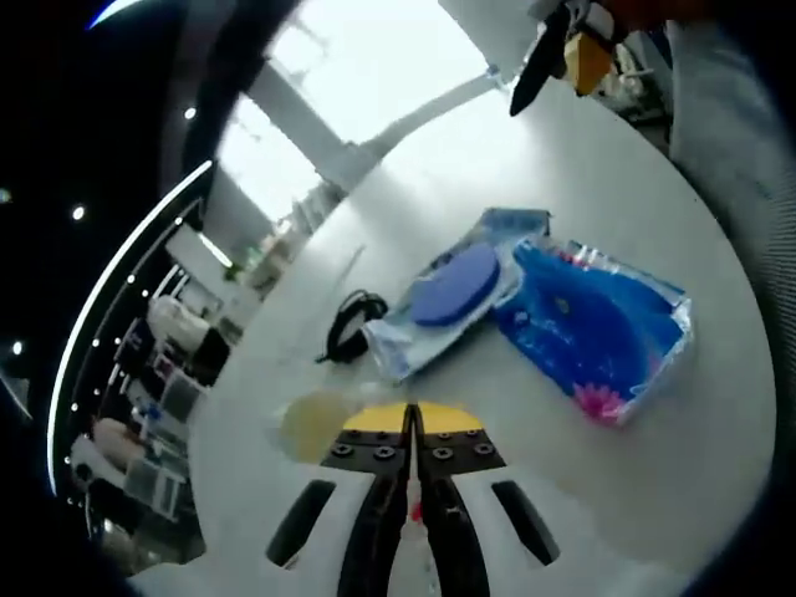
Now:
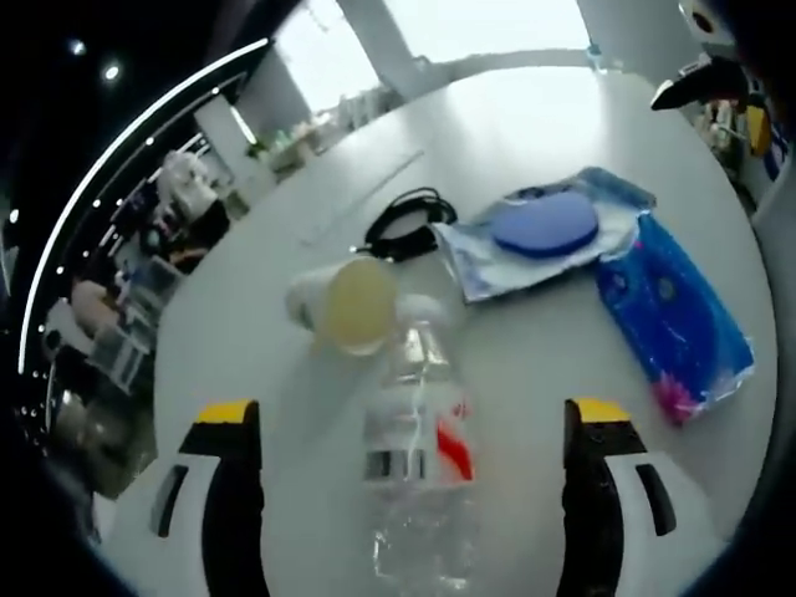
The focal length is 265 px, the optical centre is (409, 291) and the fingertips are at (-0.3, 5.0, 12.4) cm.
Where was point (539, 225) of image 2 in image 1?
[446, 292]
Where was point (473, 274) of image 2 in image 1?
[397, 358]
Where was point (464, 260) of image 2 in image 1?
[389, 349]
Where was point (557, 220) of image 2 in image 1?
[461, 280]
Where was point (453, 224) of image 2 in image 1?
[383, 316]
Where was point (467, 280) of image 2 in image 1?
[392, 366]
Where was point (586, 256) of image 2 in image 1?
[484, 307]
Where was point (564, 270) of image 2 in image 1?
[464, 329]
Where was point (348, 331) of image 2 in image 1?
[309, 447]
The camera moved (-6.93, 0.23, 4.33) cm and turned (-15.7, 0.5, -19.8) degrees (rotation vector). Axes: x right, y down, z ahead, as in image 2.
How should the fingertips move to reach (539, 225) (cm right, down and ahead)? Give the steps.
Same point in image 1: (446, 292)
Lens distortion: too large to triangulate
Estimated depth ≈ 20.4 cm
Right of the camera ≈ 11.2 cm
Down from the camera ≈ -5.7 cm
Offset = (right, down, depth) − fingertips = (11.2, -5.7, 20.4) − (-0.3, 5.0, 12.4) = (11.5, -10.7, 8.0) cm
Is that point where the fingertips would close? no
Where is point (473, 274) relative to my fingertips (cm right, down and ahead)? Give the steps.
Same point in image 1: (397, 358)
Lens distortion: small
Without the rotation = (397, 358) rotated by (15.7, -0.5, 19.8) degrees = (386, 277)
Disparity in x = 386 − 473 = -87 px
Pixels from centre = 386 − 409 = -23 px
Depth = (focal length × move right − pixels from centre × move ahead) / disparity = (265 × (-6.93) − (-23) × 4.33) / (-87) = (-1836.45 − (-99.59)) / (-87) = -1736.86 / (-87) = 20.0 cm
Right of the camera = (x − centre x) × depth / focal length = (473 − 409) × 20.0 / 265 = 4.8 cm
Down from the camera = (y − centre y) × depth / focal length = (274 − 291) × 20.0 / 265 = -1.3 cm
Offset = (right, down, depth) − fingertips = (4.8, -1.3, 20.0) − (-0.3, 5.0, 12.4) = (5.1, -6.3, 7.6) cm
Is that point where the fingertips would close? no
